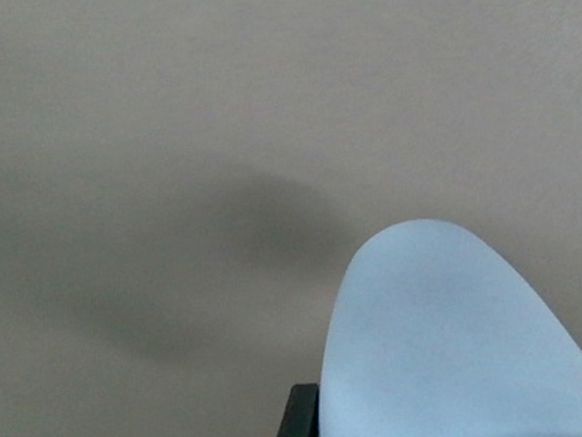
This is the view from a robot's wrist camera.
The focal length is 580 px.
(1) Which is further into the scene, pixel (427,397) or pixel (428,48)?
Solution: Pixel (428,48).
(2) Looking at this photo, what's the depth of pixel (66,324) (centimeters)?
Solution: Approximately 30.3 cm.
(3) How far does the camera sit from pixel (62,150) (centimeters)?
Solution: Approximately 27.5 cm.
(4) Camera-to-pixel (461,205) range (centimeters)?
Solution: Approximately 27.4 cm.
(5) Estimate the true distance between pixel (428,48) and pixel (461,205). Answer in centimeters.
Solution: Approximately 7.6 cm.
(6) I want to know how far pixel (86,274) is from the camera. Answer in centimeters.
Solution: Approximately 29.4 cm.
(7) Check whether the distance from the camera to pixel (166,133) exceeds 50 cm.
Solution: No.
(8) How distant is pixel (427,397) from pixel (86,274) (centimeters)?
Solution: Approximately 22.1 cm.
